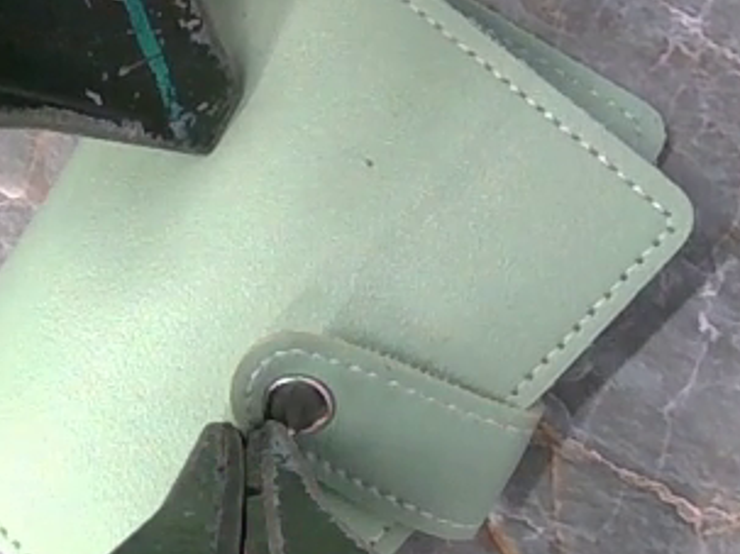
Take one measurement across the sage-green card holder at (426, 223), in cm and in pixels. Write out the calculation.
Real size ≈ 8.1 cm
Edges: (71, 159), (514, 466)
Apparent size = √((514 - 71)² + (466 - 159)²) = 539 px
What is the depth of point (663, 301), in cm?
15.2
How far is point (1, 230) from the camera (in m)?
0.184
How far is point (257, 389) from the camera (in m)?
0.147
